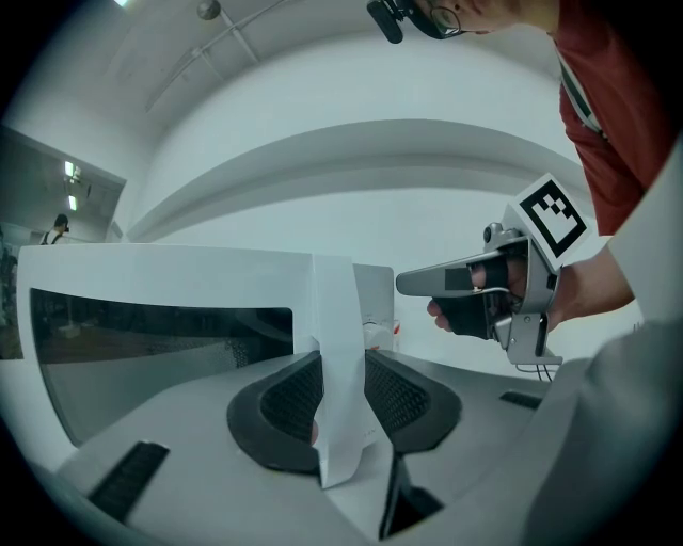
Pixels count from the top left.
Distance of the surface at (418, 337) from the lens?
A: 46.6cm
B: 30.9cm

A

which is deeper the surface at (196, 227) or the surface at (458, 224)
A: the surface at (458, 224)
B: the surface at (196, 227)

B

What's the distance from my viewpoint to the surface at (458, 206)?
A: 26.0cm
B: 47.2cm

B

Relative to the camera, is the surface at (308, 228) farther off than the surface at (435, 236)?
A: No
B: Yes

B

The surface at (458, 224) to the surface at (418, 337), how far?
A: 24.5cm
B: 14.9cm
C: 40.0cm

C

